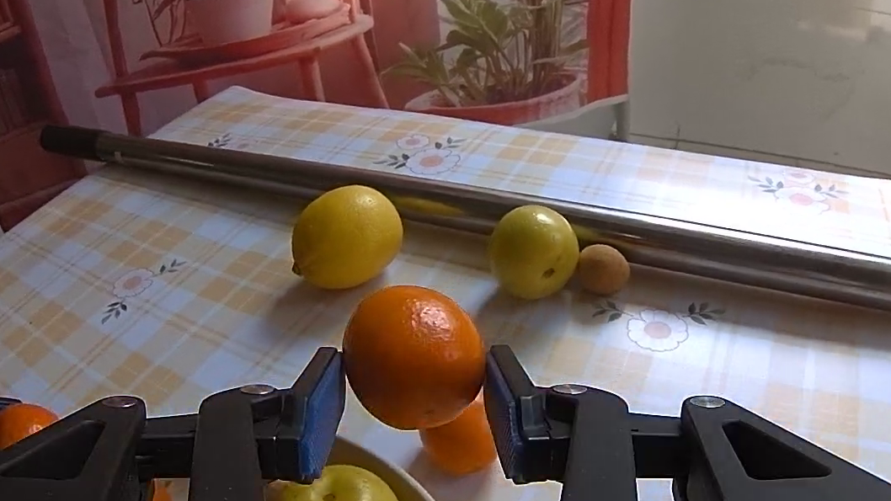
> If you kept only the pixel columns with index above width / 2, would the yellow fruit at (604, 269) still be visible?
Yes.
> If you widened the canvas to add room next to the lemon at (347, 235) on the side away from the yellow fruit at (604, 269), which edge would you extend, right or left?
Left.
